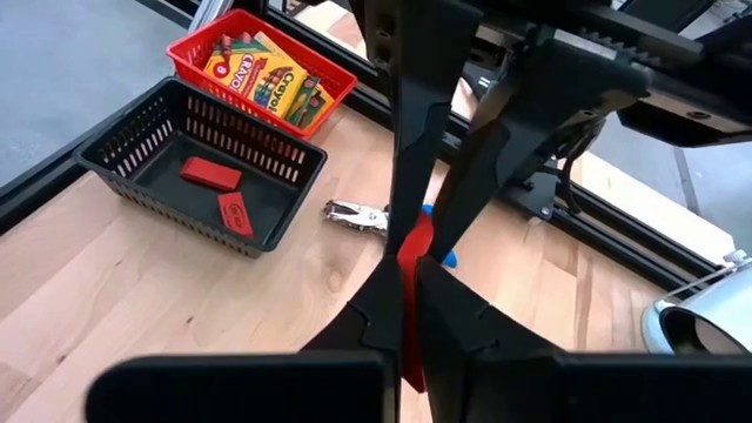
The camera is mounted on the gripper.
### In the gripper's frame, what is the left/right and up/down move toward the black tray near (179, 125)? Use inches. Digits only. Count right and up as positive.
[-7.7, 0.2]

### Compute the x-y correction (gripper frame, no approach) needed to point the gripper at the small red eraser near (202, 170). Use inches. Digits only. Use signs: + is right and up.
[-6.6, -1.3]

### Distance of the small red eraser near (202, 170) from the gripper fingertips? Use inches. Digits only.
11.6

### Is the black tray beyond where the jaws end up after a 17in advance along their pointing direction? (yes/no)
no

